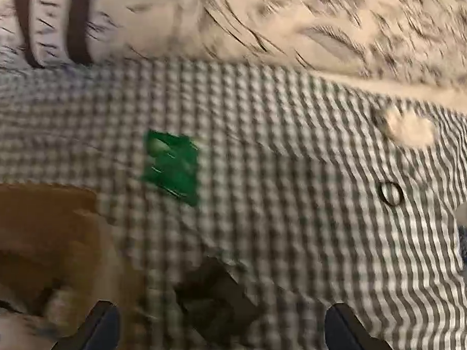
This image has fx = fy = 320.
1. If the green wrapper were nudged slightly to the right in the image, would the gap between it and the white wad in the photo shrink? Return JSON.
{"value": "yes"}
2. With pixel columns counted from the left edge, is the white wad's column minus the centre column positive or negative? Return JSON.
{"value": "positive"}
